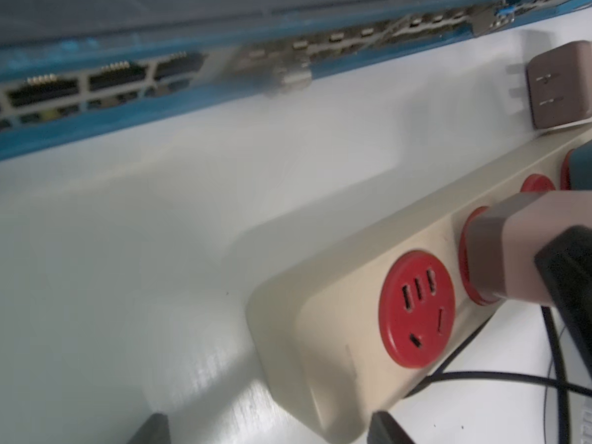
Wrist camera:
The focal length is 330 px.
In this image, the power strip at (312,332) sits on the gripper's right.
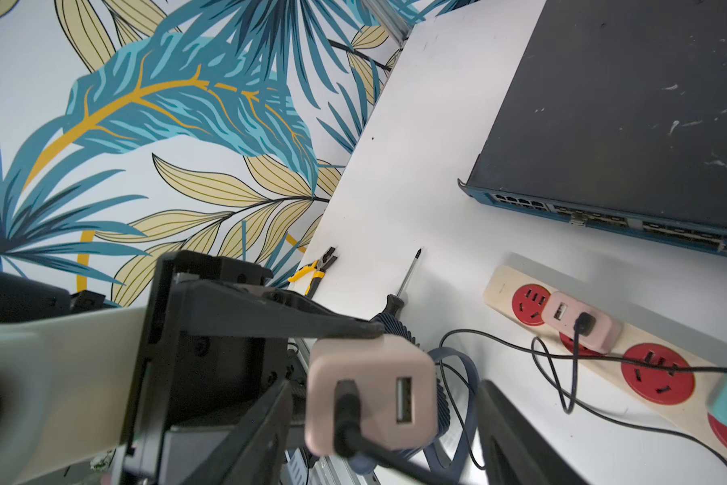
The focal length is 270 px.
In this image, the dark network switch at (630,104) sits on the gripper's right.
